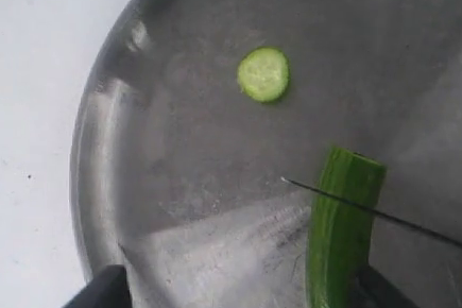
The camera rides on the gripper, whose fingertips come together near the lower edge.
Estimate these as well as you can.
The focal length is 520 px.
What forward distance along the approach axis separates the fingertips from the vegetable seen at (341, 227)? roughly 0.082 m
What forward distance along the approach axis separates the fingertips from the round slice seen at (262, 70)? roughly 0.133 m
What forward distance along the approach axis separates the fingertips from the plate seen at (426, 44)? roughly 0.139 m
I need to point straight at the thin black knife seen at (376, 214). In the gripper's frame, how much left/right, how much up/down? right: 0.060 m, then down: 0.027 m
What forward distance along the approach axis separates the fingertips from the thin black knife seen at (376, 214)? roughly 0.102 m
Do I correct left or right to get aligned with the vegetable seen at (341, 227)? right
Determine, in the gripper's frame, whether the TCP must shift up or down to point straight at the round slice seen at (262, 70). up
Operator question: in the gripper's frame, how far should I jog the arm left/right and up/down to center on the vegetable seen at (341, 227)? right: 0.041 m, then down: 0.023 m
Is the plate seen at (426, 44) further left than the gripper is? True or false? false
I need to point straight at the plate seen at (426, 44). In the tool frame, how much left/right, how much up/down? right: 0.085 m, then up: 0.040 m
